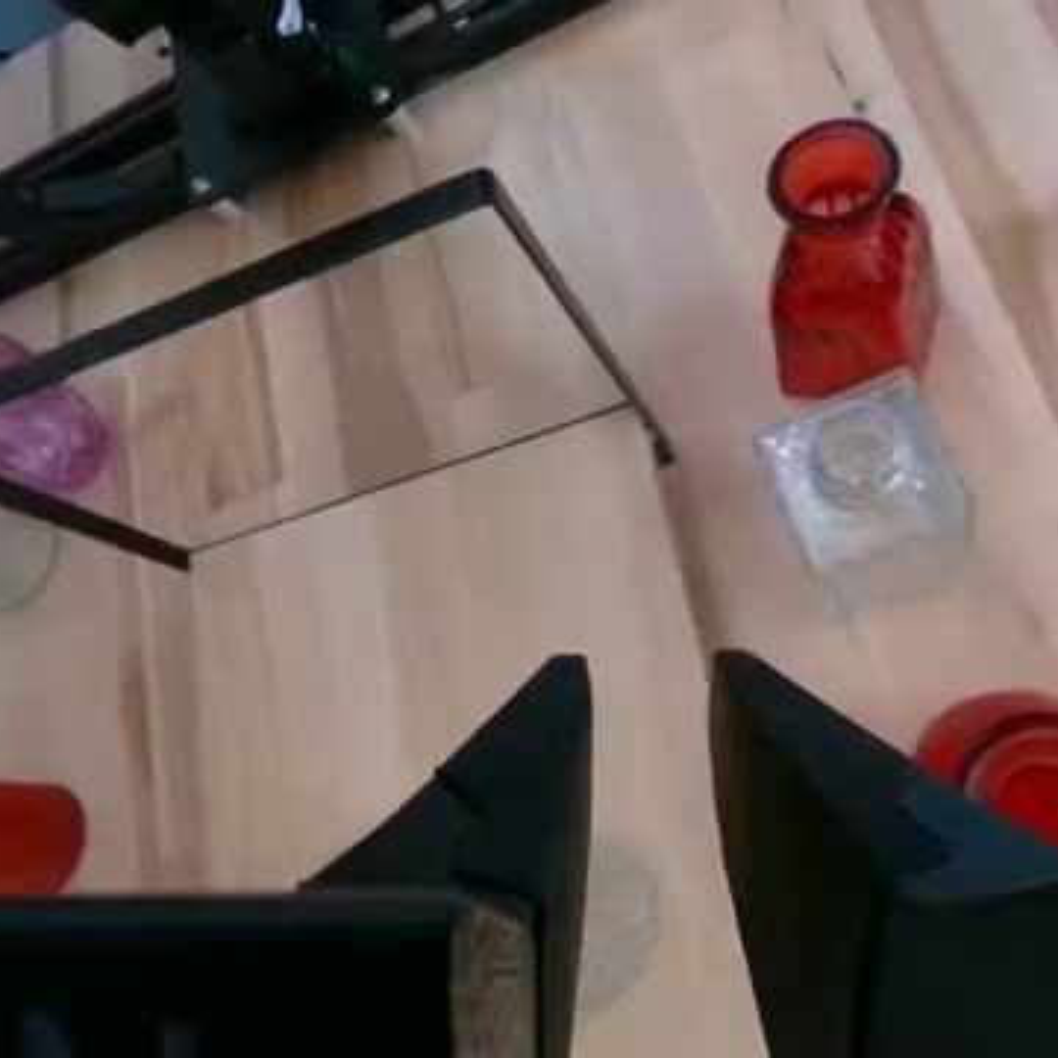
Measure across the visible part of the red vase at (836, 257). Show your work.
Actual size ≈ 5.2 cm
Endpoints: (776, 266), (930, 245)
Apparent size = √((930 - 776)² + (266 - 245)²) = 155 px
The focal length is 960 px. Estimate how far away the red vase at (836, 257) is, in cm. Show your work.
Depth = focal length × actual size / apparent size = 960 × 5.2 / 155 = 32.2 cm
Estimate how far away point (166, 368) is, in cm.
49.5
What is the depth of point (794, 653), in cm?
34.7
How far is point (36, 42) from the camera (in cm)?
62.1
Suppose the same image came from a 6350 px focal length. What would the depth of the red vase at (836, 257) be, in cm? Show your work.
Depth = focal length × actual size / apparent size = 6350 × 5.2 / 155 = 213.0 cm
